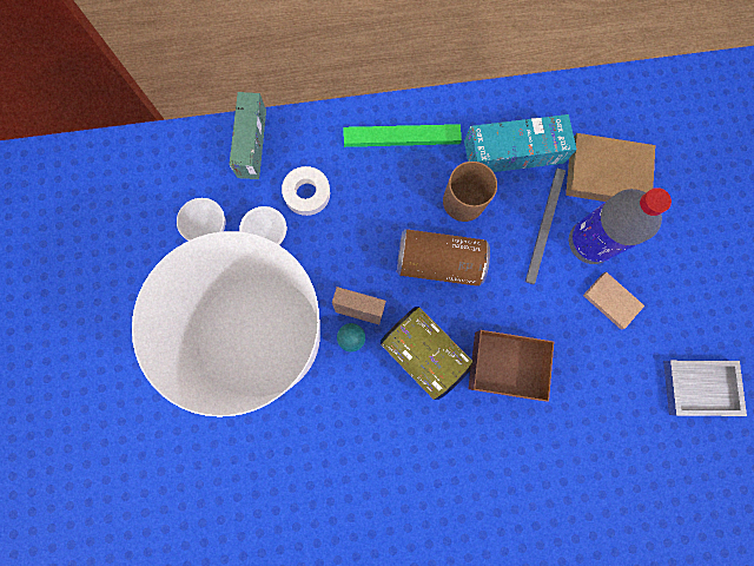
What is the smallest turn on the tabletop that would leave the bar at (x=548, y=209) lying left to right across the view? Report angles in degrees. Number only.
72
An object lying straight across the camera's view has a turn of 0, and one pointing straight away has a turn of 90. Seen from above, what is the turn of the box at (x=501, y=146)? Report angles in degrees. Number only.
8
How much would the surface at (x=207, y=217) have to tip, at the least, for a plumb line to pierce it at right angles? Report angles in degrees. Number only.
0
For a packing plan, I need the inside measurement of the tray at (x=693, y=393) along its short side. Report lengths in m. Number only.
0.060
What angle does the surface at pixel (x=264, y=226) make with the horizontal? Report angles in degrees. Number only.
1
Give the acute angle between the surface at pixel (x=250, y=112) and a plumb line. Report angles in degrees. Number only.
90
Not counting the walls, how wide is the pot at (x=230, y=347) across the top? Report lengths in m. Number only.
0.199
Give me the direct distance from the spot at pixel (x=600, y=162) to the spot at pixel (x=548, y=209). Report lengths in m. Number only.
0.104
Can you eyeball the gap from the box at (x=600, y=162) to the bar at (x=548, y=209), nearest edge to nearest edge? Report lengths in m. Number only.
0.006
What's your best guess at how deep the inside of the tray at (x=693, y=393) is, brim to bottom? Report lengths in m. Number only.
0.010
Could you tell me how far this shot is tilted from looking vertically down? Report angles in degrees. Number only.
11
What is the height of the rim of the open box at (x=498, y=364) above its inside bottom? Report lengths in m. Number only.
0.036
